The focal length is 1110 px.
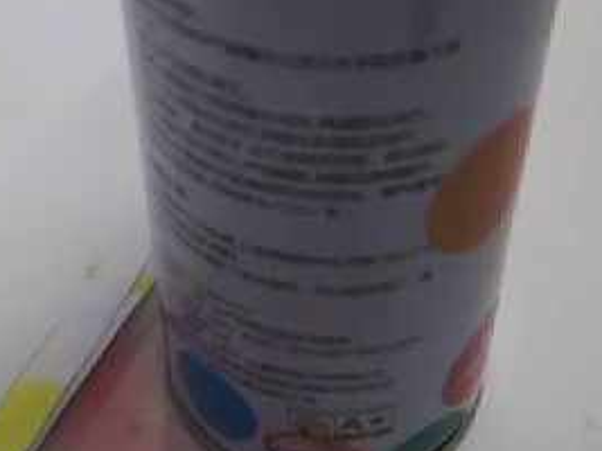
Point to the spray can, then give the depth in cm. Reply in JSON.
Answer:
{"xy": [337, 46], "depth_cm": 12.4}

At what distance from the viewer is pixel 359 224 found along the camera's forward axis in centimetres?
14.8

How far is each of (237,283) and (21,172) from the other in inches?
4.07

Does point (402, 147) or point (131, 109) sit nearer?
point (402, 147)

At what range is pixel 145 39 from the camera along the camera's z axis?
5.52 inches

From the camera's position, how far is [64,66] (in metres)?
0.274

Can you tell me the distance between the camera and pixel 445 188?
0.484 feet

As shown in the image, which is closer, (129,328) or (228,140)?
(228,140)

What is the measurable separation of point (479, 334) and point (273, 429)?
0.121 ft

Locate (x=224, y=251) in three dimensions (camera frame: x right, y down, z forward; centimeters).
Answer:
(-1.1, 0.4, 15.9)

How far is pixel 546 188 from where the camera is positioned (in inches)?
10.03

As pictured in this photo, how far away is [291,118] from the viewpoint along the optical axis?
0.133m

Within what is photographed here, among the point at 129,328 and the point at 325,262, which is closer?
the point at 325,262

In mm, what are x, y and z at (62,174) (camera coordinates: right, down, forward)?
(-54, -11, 249)

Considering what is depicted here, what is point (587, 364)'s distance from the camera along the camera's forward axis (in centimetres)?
22.4

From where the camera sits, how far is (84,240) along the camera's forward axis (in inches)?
9.27

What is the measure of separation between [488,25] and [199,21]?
0.033 m
